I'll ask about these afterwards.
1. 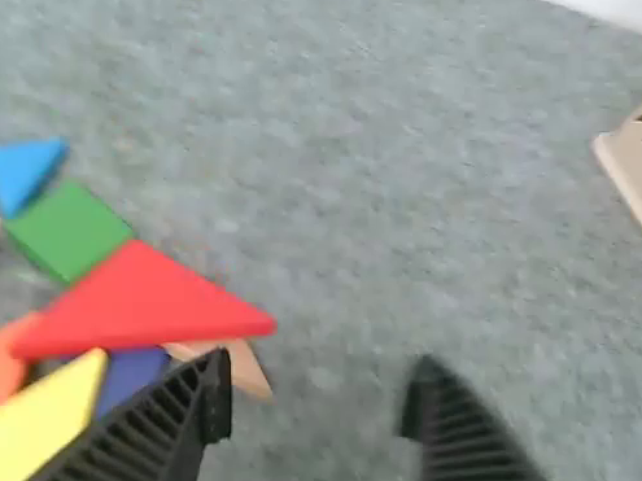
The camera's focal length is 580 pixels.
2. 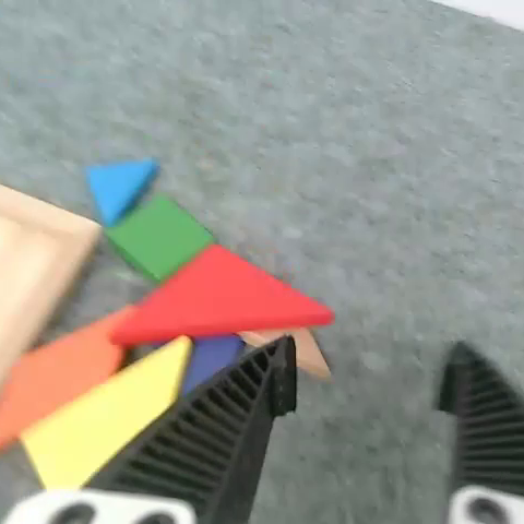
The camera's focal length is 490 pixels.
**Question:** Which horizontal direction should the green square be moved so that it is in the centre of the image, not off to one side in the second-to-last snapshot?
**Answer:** right

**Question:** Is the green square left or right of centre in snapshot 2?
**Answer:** left

